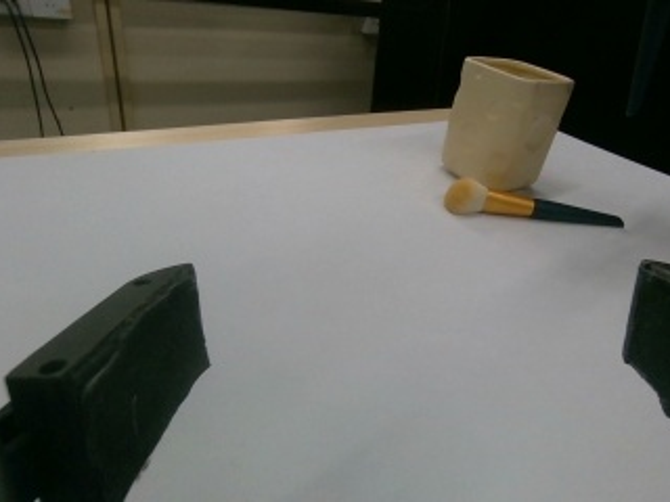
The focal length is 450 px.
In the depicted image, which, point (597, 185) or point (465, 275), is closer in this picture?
point (465, 275)

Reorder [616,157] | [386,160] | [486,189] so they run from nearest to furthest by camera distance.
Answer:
[486,189] < [386,160] < [616,157]

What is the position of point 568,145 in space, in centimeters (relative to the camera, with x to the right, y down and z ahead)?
(32.0, -14.5, 59.8)

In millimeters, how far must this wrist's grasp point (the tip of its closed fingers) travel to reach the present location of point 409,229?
240

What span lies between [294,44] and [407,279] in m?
1.51

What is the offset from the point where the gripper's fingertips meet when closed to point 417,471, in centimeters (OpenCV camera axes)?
(1.5, 8.3, 6.9)

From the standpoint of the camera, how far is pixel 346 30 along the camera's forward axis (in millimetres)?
1683

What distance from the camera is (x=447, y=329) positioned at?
0.26m

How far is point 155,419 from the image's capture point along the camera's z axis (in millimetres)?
78

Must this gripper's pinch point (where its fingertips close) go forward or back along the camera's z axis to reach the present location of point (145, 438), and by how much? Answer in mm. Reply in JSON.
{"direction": "back", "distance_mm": 37}

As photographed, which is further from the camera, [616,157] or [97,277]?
[616,157]

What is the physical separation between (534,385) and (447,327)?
55 mm

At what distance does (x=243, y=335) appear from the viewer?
0.766 feet

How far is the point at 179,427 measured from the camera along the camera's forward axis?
0.612ft

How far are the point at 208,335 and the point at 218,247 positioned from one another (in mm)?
79

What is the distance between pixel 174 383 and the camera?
0.276 ft

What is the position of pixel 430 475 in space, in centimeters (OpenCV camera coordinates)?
(3.9, 9.1, 18.0)

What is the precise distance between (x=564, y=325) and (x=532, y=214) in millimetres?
141

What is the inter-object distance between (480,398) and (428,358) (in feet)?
0.11

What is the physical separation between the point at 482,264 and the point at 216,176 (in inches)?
8.76

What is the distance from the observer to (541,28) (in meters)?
0.99

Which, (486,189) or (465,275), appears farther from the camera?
(486,189)

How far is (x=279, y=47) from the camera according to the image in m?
1.57

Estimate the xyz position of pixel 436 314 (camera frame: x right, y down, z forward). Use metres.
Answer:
(0.060, 0.038, 0.265)

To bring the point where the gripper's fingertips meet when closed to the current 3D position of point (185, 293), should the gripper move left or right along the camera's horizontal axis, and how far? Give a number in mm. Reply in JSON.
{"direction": "left", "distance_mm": 47}

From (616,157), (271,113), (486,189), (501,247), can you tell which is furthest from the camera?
(271,113)

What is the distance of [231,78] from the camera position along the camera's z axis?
5.051 feet
